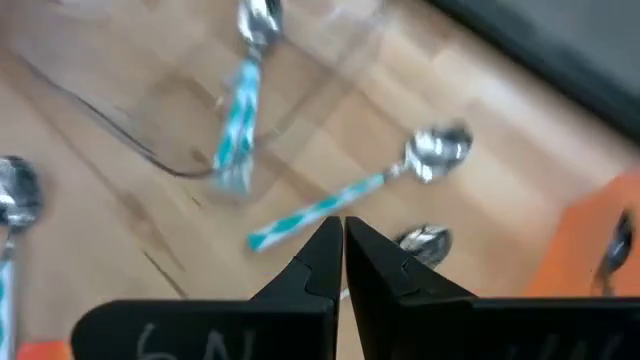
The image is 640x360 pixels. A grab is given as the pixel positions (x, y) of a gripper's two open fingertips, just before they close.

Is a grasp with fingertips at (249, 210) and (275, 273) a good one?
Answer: Yes

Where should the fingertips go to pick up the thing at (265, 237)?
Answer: [[279, 191], [314, 256]]

